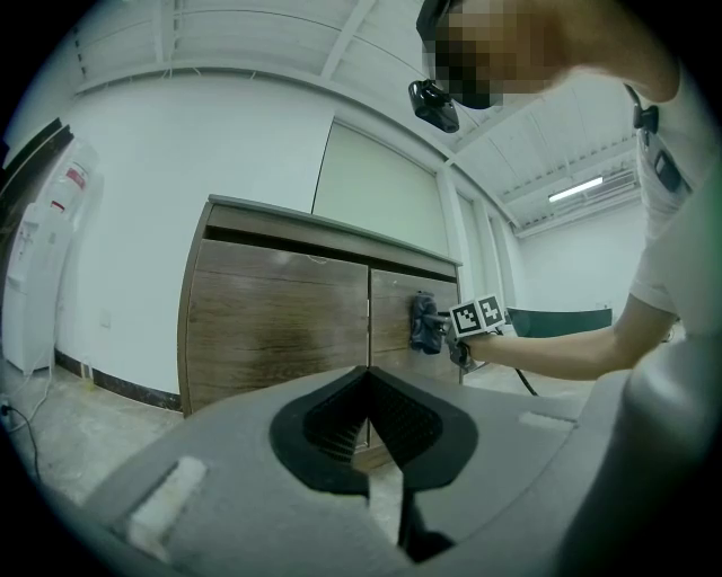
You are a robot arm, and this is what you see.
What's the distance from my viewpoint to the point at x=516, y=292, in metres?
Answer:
2.489 metres.
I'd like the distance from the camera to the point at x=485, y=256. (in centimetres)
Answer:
229.2 centimetres.
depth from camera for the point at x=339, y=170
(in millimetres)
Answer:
1281 millimetres.
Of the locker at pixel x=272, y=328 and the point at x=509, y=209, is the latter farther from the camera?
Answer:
Yes.
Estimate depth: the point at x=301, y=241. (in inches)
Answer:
13.3 inches.
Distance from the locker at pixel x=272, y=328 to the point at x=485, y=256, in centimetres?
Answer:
292.7 centimetres.
